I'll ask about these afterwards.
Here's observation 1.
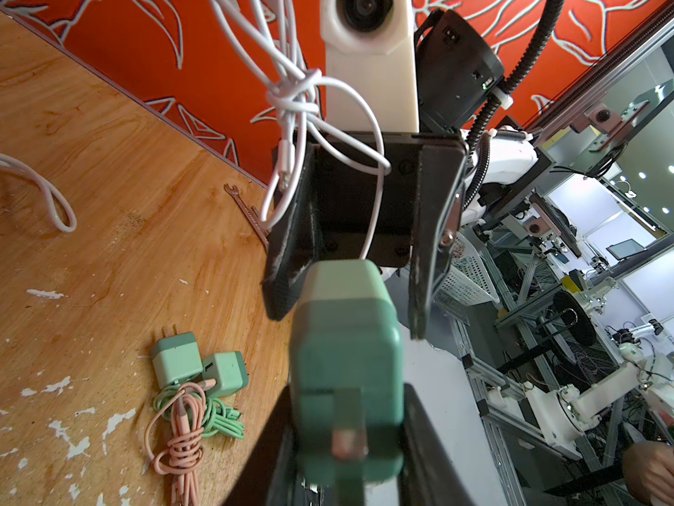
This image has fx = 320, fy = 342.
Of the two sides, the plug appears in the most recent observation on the left.
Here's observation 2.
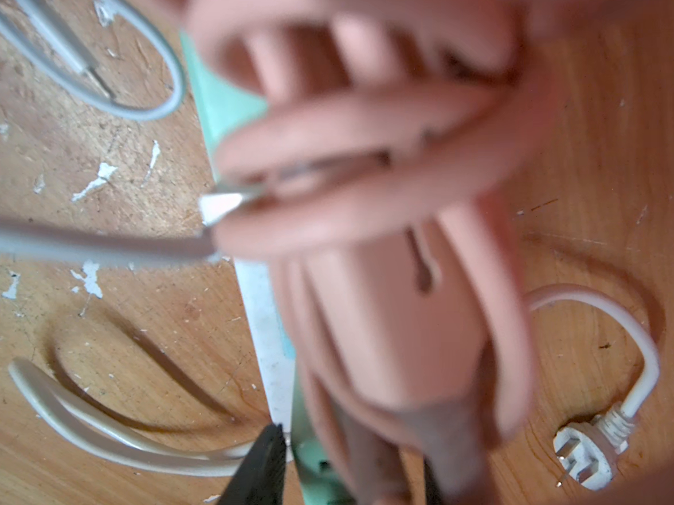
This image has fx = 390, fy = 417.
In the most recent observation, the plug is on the right.
